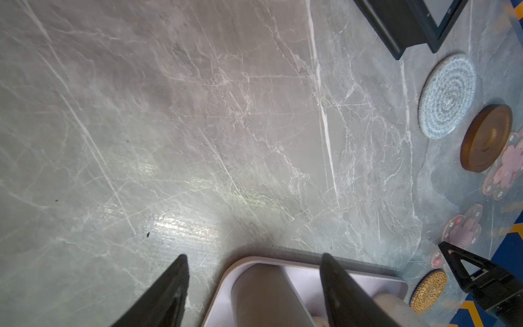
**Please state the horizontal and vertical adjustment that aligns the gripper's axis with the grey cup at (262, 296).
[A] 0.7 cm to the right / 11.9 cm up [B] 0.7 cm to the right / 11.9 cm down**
[B]

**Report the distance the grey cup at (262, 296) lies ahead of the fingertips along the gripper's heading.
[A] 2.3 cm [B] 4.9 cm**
[B]

